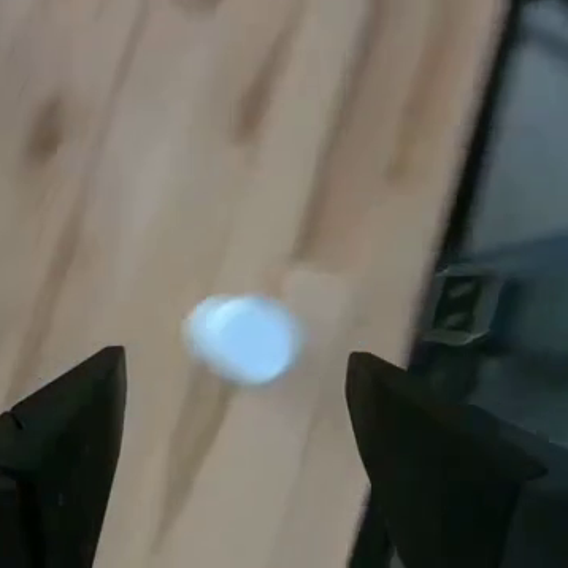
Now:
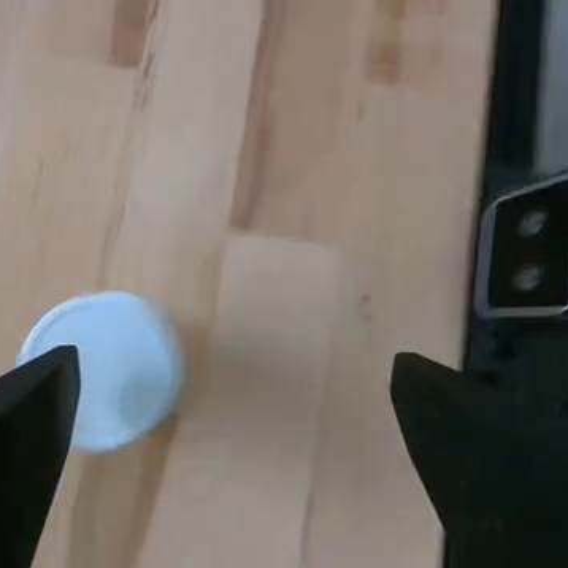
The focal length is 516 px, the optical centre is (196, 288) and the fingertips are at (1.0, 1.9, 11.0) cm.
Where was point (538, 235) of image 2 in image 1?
[461, 297]
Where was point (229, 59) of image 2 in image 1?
[306, 150]
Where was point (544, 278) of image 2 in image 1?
[461, 321]
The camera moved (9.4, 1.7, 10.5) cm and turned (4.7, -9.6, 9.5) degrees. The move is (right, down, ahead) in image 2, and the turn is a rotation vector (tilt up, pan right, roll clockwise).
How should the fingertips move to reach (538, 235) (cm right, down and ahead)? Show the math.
Match in image 1: (461, 297)
Lens distortion: small
Without the rotation = (461, 297) rotated by (-4.7, 9.6, -9.5) degrees = (583, 286)
Parallax in y = 286 - 235 = 51 px
Pixels from centre = 286 - 288 = -2 px
Depth = (focal length * move down - pixels from centre * move ahead) / parallax = (516 * 1.7 - (-2) * 10.5) / 51 = (877.2 - (-21)) / 51 = 898.2 / 51 = 17.6 cm
Right of the camera = (x - centre x) * depth / focal length = (538 - 196) * 17.6 / 516 = 11.7 cm
Down from the camera = (y - centre y) * depth / focal length = (235 - 288) * 17.6 / 516 = -1.8 cm
From the fingertips = (right, down, depth) - fingertips = (11.7, -1.8, 17.6) - (1.0, 1.9, 11.0) = (10.7, -3.7, 6.6) cm
Between the fingers? no
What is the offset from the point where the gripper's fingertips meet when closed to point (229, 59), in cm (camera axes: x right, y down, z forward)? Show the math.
Match in image 1: (306, 150)
Lens distortion: small
Without the rotation = (306, 150) rotated by (-4.7, 9.6, -9.5) degrees = (375, 165)
Parallax in x = 375 - 229 = 146 px
Pixels from centre = 375 - 196 = 179 px
Depth = (focal length * move right - pixels from centre * move ahead) / parallax = (516 * 9.4 - 179 * 10.5) / 146 = (4850.4 - 1879.5) / 146 = 2970.9 / 146 = 20.3 cm
Right of the camera = (x - centre x) * depth / focal length = (229 - 196) * 20.3 / 516 = 1.3 cm
Down from the camera = (y - centre y) * depth / focal length = (59 - 288) * 20.3 / 516 = -9.0 cm
From the fingertips = (right, down, depth) - fingertips = (1.3, -9.0, 20.3) - (1.0, 1.9, 11.0) = (0.3, -10.9, 9.3) cm
Between the fingers? no
